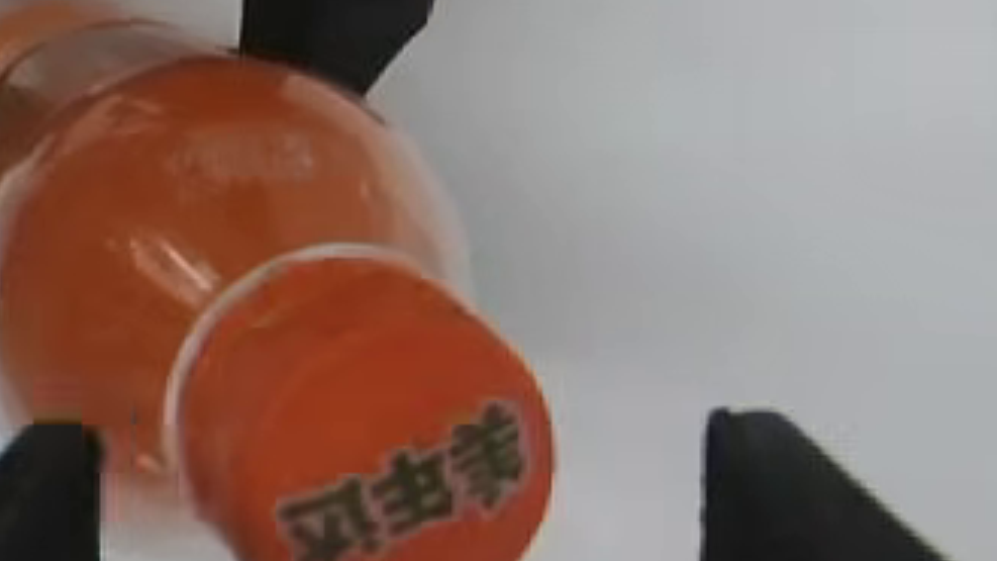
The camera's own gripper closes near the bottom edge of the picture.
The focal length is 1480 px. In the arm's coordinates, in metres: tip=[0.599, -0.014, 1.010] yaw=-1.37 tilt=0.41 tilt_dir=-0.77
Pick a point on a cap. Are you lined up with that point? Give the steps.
Cap: pixel (368, 474)
Going straight down, the gripper lands at: (410, 531)
Offset right in the picture ≈ -0.004 m
Offset up in the picture ≈ 0.006 m
Picture right, in the arm's axes = (cos(yaw), sin(yaw)) = (cos(-1.37), sin(-1.37)) = (0.199, -0.980)
Picture up, in the arm's axes = (-sin(yaw), cos(yaw)) = (0.980, 0.199)
Move = offset right × picture right + offset up × picture up = -0.004 × (0.199, -0.980) + 0.006 × (0.980, 0.199) = (0.005, 0.005) m
New position = tip + move = (0.599, -0.014) + (0.005, 0.005) = (0.604, -0.009) m
Length of the move = √(0.005² + 0.005²) = 0.007 m
Lined up (within 0.02 m)? 0.007 < 0.02, so yes
